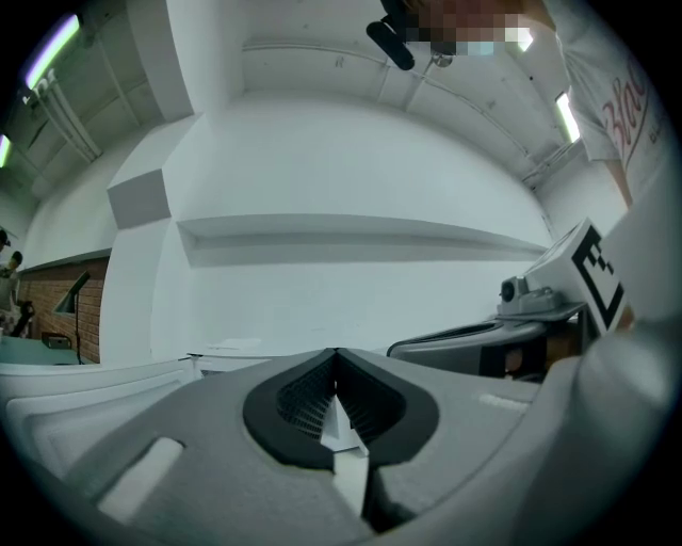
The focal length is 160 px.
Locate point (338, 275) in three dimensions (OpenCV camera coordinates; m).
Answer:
(0.001, 0.029, 0.715)

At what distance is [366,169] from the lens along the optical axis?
756 mm

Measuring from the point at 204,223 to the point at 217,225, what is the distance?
0.196ft

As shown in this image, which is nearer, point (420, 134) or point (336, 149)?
point (336, 149)

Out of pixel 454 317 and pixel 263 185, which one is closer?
pixel 263 185

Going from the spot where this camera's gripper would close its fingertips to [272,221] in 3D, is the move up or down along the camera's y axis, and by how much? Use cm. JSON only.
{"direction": "up", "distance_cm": 25.0}

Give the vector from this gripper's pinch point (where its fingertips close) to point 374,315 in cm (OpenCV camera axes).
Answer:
(15.5, 15.3, 58.1)

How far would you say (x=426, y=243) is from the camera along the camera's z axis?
0.88 m

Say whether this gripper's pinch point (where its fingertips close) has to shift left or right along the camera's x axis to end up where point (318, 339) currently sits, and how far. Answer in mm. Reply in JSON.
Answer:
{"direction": "left", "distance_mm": 89}

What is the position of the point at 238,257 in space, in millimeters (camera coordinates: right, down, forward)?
(-448, -52, 649)

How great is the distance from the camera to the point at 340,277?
2.343 ft

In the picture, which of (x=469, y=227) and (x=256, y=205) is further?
(x=469, y=227)

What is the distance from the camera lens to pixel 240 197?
0.57 metres

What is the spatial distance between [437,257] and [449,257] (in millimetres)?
108

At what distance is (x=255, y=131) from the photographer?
71.9 cm

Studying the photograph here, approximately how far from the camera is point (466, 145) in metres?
1.39

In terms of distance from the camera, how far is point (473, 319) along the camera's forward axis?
31.25 inches

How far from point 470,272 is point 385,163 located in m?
0.89

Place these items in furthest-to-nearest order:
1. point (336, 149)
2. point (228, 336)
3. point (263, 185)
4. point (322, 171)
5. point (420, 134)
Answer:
1. point (420, 134)
2. point (336, 149)
3. point (322, 171)
4. point (263, 185)
5. point (228, 336)

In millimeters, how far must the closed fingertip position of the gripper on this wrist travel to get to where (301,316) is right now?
563

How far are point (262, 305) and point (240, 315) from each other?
4.04 inches

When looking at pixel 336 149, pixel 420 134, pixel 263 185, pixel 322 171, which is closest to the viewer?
pixel 263 185

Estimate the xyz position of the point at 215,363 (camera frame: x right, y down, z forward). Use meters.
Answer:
(-0.245, 0.189, 0.247)

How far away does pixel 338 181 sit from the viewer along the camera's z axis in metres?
0.68

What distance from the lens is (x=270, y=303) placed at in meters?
0.62

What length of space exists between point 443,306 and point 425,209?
1.753ft

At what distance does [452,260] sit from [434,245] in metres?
0.16
